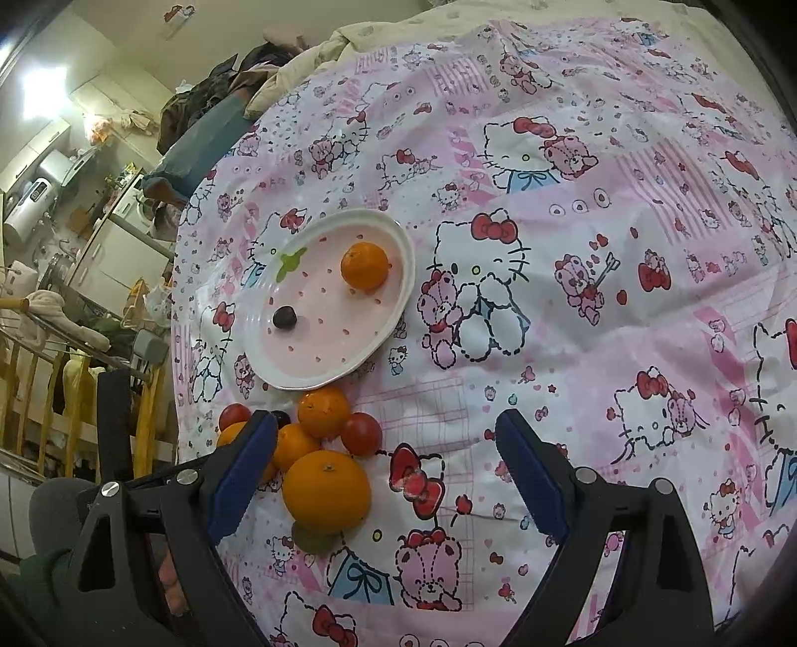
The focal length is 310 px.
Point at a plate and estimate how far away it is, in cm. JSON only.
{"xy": [341, 324], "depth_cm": 28.7}
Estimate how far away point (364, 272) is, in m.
0.27
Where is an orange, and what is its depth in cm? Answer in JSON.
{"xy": [325, 488], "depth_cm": 17.8}
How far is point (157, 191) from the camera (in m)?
0.41
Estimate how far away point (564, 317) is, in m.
0.18
